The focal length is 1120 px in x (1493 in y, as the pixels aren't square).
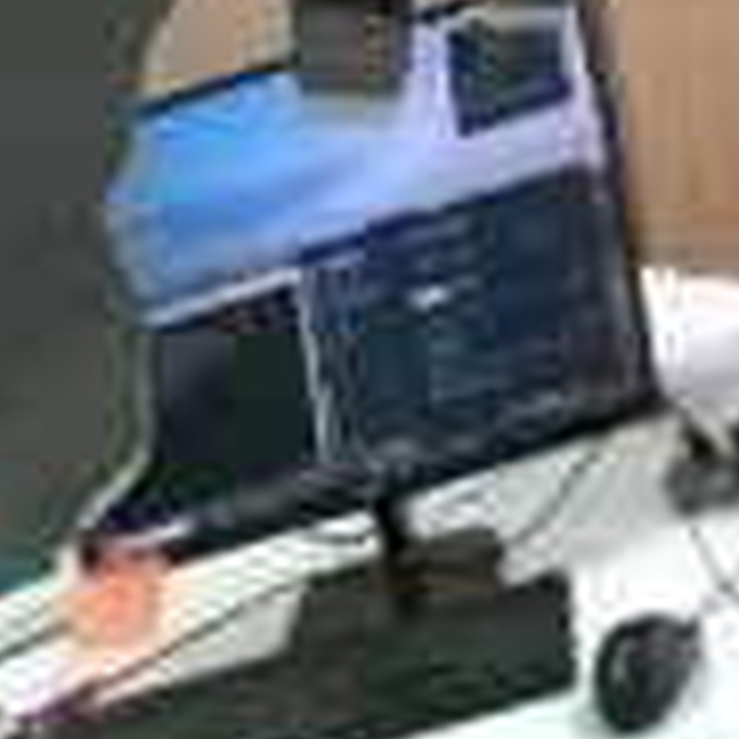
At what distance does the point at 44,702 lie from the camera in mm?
1105

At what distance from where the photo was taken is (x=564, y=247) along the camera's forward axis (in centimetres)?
100.4

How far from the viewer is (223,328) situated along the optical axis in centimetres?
106.2

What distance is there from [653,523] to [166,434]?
457mm

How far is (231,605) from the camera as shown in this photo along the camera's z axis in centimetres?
119.5

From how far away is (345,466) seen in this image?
1.04 m

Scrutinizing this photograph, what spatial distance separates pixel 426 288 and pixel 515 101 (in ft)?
0.51

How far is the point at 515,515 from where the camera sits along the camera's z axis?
3.815 ft

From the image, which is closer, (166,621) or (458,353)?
(458,353)

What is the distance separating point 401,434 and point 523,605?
0.18 metres

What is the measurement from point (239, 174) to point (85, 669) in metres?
0.42

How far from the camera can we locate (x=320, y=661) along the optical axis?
0.96 m

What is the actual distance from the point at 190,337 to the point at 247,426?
0.272 ft

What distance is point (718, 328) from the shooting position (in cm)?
105.7

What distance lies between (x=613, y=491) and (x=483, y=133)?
324mm

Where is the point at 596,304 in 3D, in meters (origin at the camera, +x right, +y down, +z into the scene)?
(0.207, -0.044, 0.999)

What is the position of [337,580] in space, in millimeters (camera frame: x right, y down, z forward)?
(-29, 154, 1131)

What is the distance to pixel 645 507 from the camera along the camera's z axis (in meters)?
1.07

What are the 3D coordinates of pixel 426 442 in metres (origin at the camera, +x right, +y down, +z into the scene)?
(0.054, 0.049, 1.030)

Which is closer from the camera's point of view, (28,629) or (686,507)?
(686,507)
